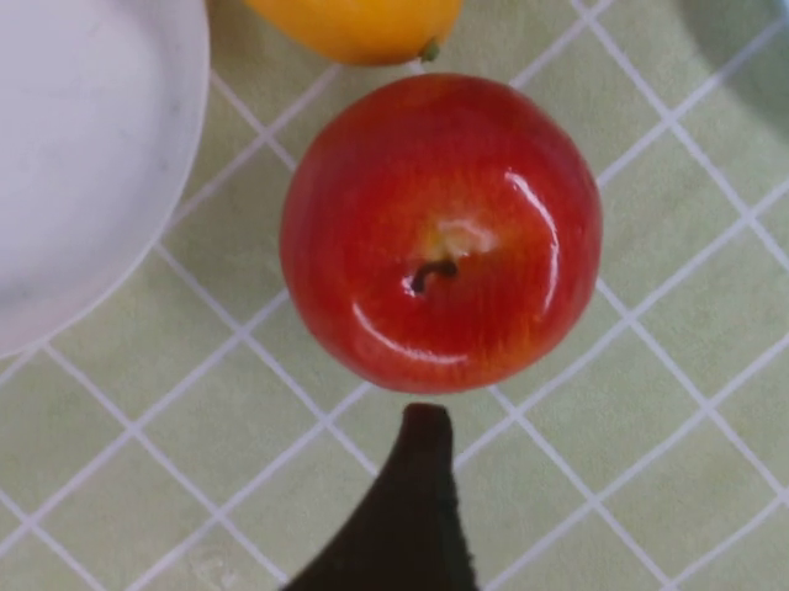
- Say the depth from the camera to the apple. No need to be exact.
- 17cm
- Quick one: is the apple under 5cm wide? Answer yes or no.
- no
